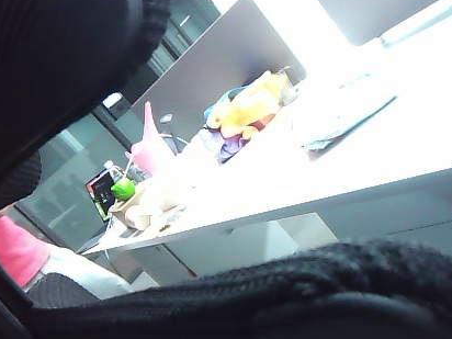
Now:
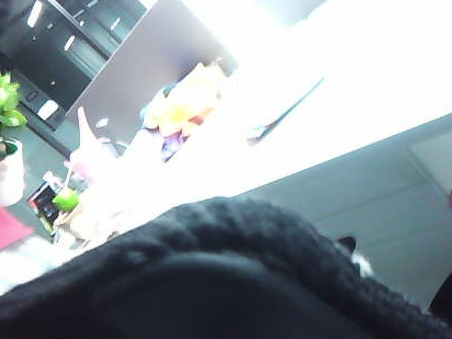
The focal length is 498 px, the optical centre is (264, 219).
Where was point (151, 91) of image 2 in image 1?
[216, 93]
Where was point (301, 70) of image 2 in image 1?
[372, 88]
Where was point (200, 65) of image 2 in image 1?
[267, 72]
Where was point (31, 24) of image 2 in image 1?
hidden
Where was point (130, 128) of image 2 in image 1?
[191, 126]
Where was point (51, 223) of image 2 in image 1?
[105, 209]
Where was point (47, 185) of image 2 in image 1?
[107, 172]
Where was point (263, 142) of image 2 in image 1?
[326, 156]
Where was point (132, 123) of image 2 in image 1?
[194, 121]
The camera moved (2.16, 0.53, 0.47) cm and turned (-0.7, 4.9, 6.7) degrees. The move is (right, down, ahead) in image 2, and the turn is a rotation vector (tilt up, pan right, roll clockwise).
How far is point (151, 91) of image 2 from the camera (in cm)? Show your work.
Same point in image 1: (216, 93)
Lens distortion: small
Corrected for the turn = (216, 93) rotated by (0.7, -4.9, -6.7) degrees = (157, 94)
Parallax in x = 157 - 151 = 6 px, too small to triangulate
Depth by eye ≈ 184.0 cm
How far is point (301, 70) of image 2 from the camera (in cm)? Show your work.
Same point in image 1: (372, 88)
Lens distortion: small
Corrected for the turn = (372, 88) rotated by (0.7, -4.9, -6.7) degrees = (312, 74)
Parallax in x = 312 - 301 = 11 px
Pixels from centre = 312 - 264 = 48 px
Depth = (focal length * move right - pixels from centre * move ahead) / parallax = (498 * 2.16 - 48 * 0.47) / 11 = (1075.68 - 22.56) / 11 = 1053.12 / 11 = 95.7 cm
